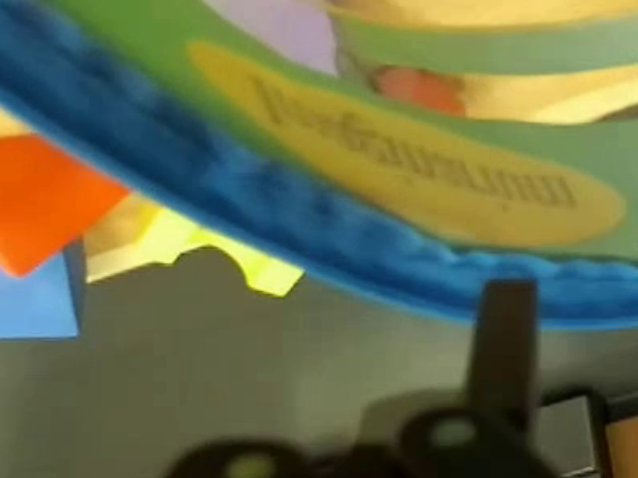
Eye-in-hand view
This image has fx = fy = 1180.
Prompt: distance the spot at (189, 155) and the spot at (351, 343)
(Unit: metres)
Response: about 2.38 m

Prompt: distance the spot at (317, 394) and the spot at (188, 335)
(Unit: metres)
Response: about 0.35 m

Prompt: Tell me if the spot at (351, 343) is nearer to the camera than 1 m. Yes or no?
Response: no

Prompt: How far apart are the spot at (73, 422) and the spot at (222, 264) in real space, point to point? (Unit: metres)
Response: about 0.72 m

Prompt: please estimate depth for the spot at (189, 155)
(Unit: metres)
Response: about 0.15 m

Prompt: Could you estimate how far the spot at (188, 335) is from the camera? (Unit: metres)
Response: about 2.50 m

